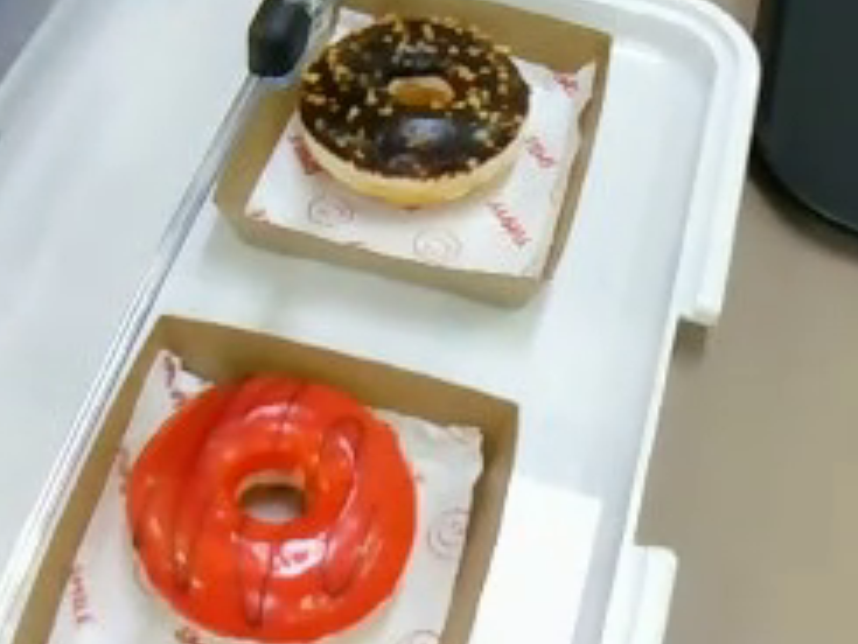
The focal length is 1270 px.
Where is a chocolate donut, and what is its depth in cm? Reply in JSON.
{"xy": [414, 103], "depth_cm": 49.8}
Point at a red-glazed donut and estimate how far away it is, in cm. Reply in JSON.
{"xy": [313, 575], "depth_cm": 38.0}
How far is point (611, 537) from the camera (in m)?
0.428
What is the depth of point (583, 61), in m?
0.543
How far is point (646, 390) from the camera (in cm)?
46.7
